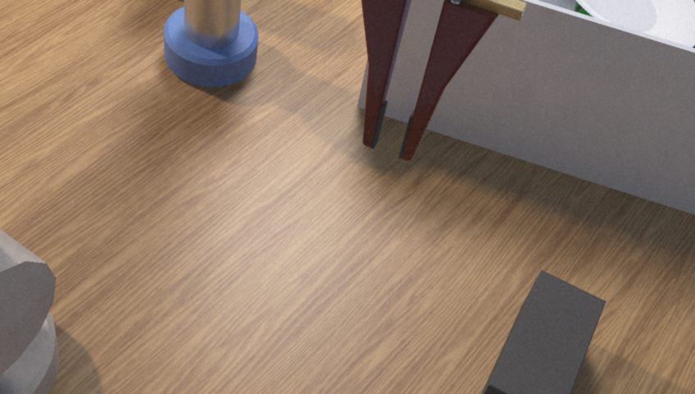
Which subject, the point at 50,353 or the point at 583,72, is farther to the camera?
the point at 583,72

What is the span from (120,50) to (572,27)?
0.417 m

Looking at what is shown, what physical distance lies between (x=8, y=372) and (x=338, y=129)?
364 mm

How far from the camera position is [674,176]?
0.816m

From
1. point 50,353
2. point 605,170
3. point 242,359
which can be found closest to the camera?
point 50,353

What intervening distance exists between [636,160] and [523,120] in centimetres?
10.6

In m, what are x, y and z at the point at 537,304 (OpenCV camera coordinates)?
(0.142, 0.080, 0.686)

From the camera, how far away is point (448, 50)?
1.631 ft

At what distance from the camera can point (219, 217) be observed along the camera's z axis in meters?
0.763

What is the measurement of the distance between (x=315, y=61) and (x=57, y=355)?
0.387 metres

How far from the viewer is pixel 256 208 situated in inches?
30.51

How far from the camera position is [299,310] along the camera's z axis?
71.8 cm

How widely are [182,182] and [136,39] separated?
0.181 meters

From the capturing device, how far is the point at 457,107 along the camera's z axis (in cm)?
83.0

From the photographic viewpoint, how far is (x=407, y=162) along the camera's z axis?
0.832m

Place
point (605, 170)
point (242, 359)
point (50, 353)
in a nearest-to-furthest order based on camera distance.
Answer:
point (50, 353) → point (242, 359) → point (605, 170)

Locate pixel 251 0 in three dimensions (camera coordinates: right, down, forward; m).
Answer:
(-0.099, -0.201, 0.940)

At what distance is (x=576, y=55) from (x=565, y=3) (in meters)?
0.279

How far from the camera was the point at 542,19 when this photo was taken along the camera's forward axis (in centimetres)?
73.5

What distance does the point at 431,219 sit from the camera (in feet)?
2.607

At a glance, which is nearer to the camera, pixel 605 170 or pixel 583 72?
pixel 583 72

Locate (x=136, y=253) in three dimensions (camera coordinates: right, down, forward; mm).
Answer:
(-168, 45, 730)
